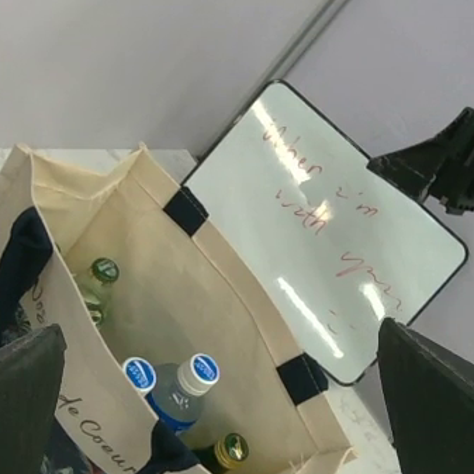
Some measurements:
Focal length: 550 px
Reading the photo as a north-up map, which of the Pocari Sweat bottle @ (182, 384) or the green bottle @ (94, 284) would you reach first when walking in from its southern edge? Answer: the Pocari Sweat bottle
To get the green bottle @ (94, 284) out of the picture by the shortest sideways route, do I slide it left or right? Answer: left
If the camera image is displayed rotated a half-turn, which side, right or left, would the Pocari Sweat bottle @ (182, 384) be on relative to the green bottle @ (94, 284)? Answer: left
